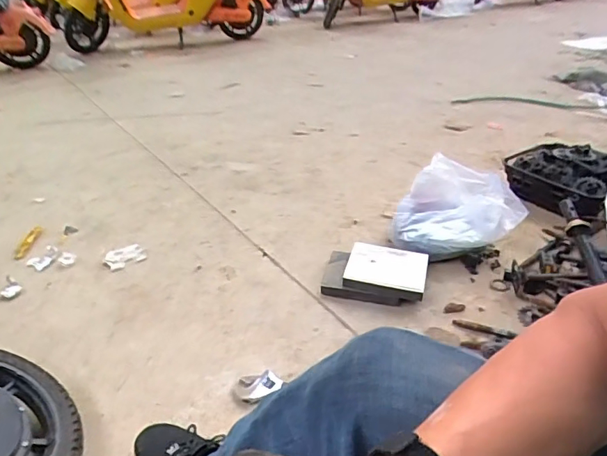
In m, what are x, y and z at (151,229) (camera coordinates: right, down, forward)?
(-0.450, 0.005, 1.398)

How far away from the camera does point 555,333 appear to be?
325 mm

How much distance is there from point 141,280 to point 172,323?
203 mm

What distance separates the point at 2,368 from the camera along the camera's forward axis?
82.2 cm

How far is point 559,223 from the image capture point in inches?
53.26

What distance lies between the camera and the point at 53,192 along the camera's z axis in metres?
1.67

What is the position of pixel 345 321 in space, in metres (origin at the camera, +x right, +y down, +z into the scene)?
(0.093, 0.206, 1.040)

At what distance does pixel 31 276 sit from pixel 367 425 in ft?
3.63

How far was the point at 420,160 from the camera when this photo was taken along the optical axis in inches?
73.56

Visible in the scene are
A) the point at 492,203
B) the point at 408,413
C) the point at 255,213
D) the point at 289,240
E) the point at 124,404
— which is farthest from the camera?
the point at 255,213

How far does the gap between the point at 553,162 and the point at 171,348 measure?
120.3 centimetres

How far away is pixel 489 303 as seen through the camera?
109.0cm

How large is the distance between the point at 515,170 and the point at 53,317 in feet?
4.46

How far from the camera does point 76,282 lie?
3.936ft

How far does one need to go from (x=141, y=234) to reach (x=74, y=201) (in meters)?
0.33

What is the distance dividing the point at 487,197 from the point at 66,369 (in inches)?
40.96

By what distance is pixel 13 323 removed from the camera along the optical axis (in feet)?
3.46

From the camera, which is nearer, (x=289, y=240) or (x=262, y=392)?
(x=262, y=392)

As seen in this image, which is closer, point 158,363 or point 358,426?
point 358,426

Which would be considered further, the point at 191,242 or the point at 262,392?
the point at 191,242

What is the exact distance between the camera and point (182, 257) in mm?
1280

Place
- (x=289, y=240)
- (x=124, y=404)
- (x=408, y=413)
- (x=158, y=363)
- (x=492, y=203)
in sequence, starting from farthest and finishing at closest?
(x=289, y=240)
(x=492, y=203)
(x=158, y=363)
(x=124, y=404)
(x=408, y=413)

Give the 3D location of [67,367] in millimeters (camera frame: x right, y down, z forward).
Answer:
(-466, 275, 931)
